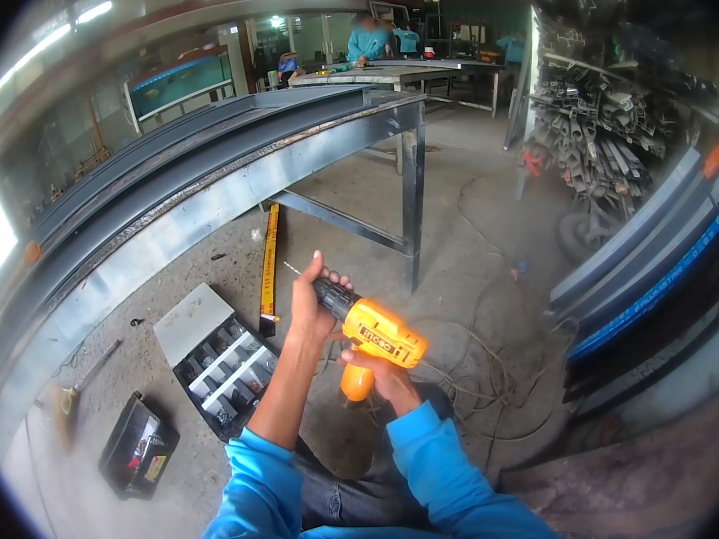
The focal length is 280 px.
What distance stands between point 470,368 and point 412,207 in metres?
0.59

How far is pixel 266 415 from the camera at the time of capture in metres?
0.32

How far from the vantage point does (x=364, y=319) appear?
36.4 cm

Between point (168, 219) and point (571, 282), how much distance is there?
128.7 cm

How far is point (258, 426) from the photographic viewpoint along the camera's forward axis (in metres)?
0.31

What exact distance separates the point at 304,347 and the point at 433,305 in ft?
2.69

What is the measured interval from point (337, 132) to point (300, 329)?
0.37 metres

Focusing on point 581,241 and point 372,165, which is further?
point 372,165

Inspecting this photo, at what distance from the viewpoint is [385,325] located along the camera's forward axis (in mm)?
358

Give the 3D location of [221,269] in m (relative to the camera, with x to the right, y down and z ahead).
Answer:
(-0.770, 0.001, 1.403)

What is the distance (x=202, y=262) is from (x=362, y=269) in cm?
99.4

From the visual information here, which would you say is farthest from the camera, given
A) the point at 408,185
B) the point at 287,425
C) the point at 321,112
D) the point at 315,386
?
the point at 315,386

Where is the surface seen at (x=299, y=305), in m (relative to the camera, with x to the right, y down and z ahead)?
(-0.084, 0.050, 0.376)

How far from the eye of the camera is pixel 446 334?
990 mm

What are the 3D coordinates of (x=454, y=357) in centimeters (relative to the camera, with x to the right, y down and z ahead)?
(33.5, 31.5, 90.9)

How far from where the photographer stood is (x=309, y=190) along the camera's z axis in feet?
6.27

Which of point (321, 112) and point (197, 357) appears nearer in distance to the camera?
point (321, 112)

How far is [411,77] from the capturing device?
1.49 metres

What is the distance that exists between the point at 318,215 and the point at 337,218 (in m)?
0.07

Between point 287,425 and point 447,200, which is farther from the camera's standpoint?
point 447,200

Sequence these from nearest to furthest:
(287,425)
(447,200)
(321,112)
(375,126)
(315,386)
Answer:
(287,425) → (321,112) → (375,126) → (315,386) → (447,200)

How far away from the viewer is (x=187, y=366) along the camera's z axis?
2.988 ft

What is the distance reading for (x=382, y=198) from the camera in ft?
5.64
